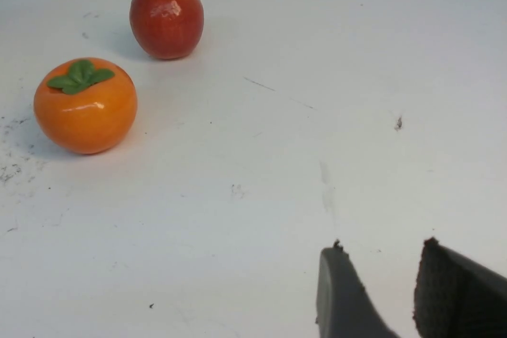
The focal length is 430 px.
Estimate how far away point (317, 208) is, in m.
0.299
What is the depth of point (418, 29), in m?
0.473
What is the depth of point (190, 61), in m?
0.474
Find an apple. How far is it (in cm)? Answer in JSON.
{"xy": [167, 15], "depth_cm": 43.2}
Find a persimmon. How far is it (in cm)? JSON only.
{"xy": [86, 102], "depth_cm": 33.0}
